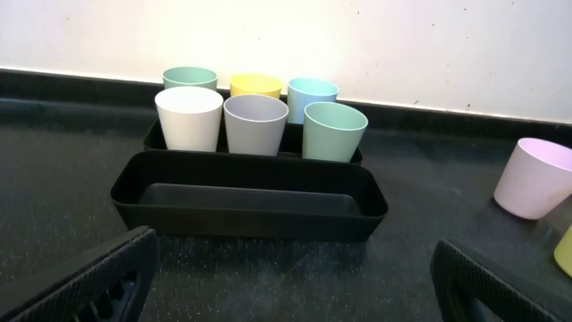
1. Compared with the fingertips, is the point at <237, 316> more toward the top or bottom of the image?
Bottom.
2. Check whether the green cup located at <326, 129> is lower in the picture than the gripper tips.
No.
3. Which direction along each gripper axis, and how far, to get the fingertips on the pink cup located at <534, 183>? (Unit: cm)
28.3 cm to the right / 9.9 cm down / 23.7 cm forward.
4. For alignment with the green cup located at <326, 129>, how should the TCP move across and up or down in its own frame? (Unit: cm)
3.6 cm to the right / 3.6 cm down.
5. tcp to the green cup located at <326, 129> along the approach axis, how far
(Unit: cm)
23.4 cm.
